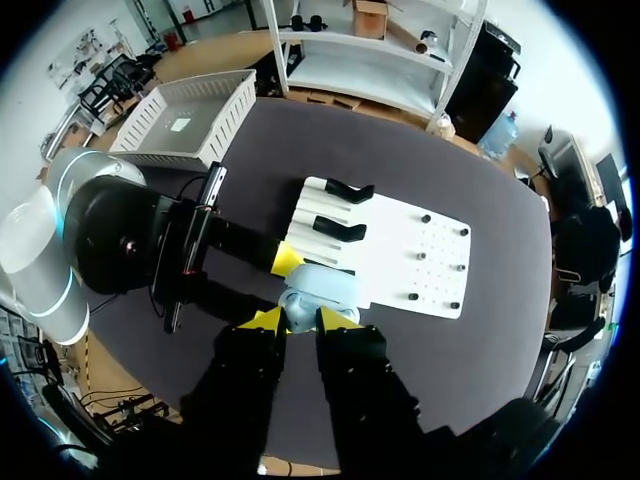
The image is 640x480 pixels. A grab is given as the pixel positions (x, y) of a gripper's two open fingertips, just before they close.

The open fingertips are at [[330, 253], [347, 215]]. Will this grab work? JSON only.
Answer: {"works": true}

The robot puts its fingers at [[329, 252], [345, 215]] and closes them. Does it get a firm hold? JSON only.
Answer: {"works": true}

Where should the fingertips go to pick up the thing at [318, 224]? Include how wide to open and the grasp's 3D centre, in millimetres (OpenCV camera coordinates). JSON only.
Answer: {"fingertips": [[333, 247], [341, 218]], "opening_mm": 43, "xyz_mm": [42, 0, 289]}

